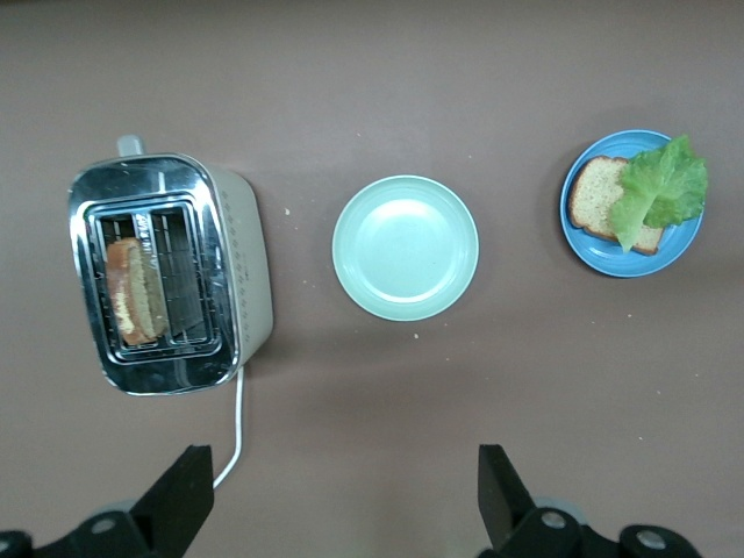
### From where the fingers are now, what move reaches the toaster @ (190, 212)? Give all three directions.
176 mm to the left; 109 mm up; 294 mm forward

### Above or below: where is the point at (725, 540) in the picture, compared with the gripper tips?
below

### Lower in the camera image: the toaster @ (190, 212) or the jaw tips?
the jaw tips

